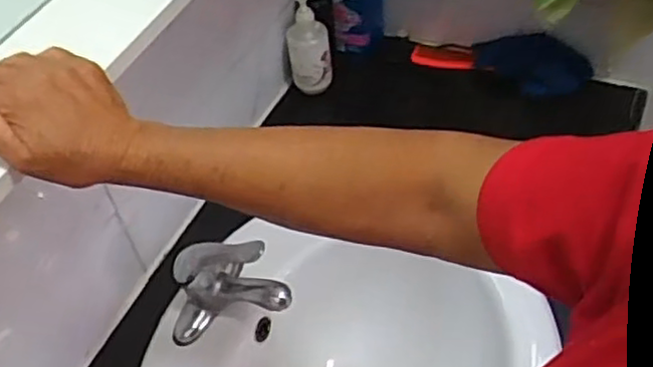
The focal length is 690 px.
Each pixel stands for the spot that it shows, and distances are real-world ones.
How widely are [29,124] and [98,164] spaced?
0.162ft

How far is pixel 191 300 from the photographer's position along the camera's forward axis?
793 millimetres

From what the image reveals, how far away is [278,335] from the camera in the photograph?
90.7 cm

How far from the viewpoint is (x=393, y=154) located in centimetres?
44.2

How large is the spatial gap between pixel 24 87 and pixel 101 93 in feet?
0.164

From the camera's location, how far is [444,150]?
0.439 meters

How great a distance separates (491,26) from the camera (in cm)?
111.4

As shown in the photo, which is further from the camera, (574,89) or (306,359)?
(574,89)

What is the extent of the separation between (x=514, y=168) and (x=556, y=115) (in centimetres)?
70.5

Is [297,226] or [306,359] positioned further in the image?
[306,359]

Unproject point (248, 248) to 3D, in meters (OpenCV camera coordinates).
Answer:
(-0.084, 0.070, 0.744)

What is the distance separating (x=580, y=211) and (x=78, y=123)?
310mm

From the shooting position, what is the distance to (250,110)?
104.5 cm

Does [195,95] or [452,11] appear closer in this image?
[195,95]

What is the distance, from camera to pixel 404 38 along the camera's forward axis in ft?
3.671

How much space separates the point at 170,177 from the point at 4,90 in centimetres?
12.4

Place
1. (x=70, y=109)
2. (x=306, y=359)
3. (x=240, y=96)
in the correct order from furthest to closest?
(x=240, y=96), (x=306, y=359), (x=70, y=109)

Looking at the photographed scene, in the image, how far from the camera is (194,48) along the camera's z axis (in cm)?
92.5

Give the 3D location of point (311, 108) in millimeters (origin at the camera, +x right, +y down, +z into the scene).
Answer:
(-22, -115, 1067)

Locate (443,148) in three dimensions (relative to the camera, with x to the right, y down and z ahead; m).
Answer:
(0.074, -0.022, 0.440)

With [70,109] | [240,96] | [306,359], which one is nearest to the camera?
[70,109]

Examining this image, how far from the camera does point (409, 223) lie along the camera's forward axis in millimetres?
441

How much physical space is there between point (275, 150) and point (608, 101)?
0.736 m
